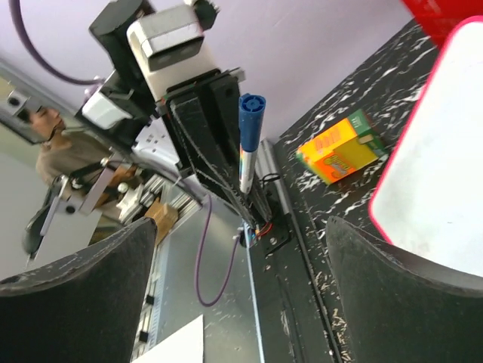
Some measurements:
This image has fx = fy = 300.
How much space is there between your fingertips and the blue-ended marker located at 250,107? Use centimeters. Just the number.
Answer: 5.7
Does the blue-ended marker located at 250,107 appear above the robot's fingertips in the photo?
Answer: yes
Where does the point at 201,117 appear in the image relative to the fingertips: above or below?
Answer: above
